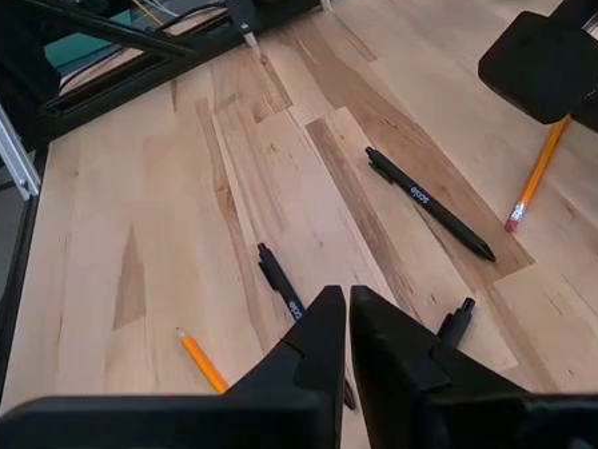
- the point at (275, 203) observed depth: 14.5in
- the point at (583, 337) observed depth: 8.9in
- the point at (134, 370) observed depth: 12.4in
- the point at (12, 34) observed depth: 22.3in
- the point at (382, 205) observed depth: 12.9in
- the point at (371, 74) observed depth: 16.9in
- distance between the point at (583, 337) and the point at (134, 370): 11.4in
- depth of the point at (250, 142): 17.0in
